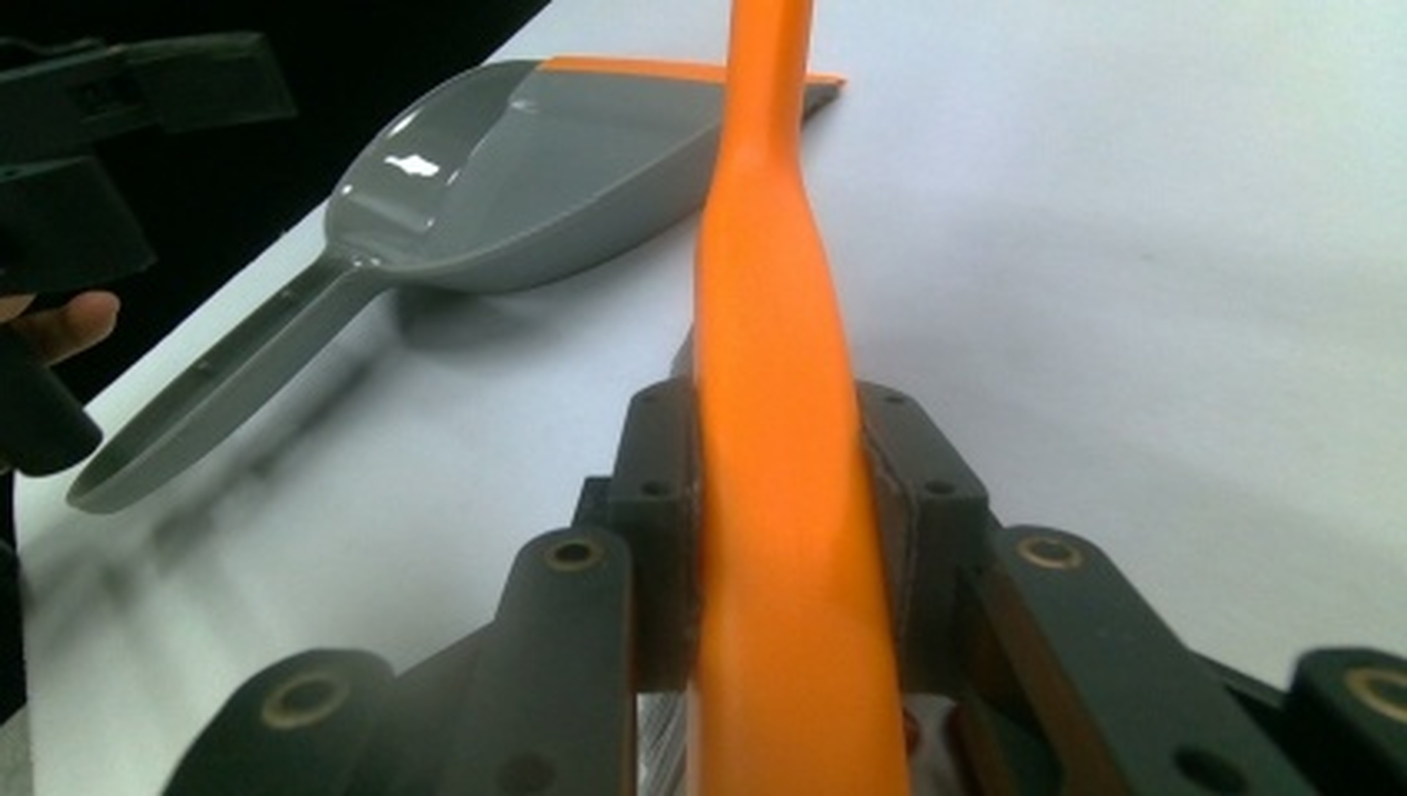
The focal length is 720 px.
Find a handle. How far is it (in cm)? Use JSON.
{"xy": [217, 393], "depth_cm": 21.4}
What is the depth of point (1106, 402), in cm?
13.7
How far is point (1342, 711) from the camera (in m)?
0.052
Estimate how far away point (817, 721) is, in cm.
7.0
